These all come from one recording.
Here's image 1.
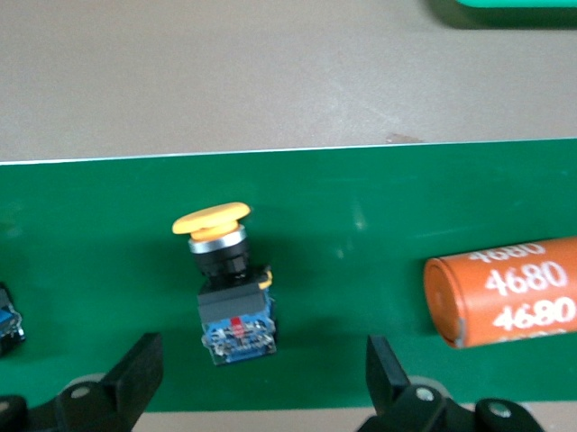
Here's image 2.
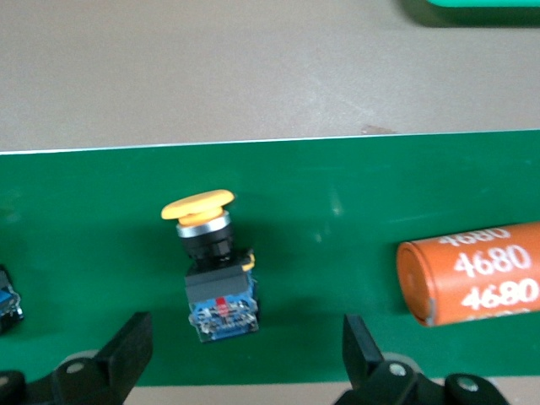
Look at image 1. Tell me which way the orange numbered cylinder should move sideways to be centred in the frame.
left

